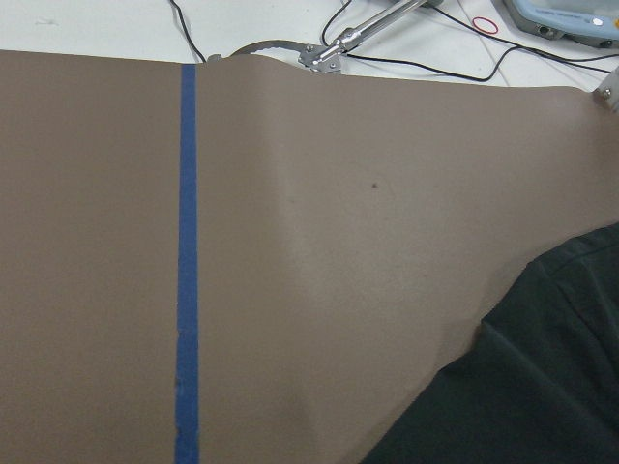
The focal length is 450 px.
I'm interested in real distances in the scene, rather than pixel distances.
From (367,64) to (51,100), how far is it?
0.386m

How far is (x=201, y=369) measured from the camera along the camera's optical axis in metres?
0.212

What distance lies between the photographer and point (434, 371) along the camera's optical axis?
0.771 feet

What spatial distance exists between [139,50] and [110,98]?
23.4cm

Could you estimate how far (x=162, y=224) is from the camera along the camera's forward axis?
25.2cm

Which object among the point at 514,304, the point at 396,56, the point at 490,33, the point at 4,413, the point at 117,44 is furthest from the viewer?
the point at 490,33

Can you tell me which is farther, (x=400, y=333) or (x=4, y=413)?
(x=400, y=333)

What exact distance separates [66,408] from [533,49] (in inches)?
28.92

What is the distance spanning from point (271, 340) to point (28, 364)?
109 millimetres

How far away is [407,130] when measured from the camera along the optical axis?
339 millimetres

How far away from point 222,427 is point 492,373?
0.458 ft

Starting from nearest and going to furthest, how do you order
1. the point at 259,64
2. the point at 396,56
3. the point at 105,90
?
1. the point at 105,90
2. the point at 259,64
3. the point at 396,56

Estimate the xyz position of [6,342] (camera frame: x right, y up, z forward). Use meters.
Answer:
(-0.137, -0.049, 0.202)

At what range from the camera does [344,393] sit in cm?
21.8

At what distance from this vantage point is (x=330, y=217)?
0.912 feet

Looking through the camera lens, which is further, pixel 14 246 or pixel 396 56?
pixel 396 56

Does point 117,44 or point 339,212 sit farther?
point 117,44

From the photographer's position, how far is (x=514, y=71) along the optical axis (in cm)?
62.4

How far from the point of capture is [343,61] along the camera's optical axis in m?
0.557

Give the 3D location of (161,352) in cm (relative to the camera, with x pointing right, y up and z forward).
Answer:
(-7.0, -5.6, 21.3)

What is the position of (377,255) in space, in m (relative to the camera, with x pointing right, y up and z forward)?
(0.040, -0.013, 0.269)

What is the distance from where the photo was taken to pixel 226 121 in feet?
1.009

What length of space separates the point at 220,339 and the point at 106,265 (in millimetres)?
71
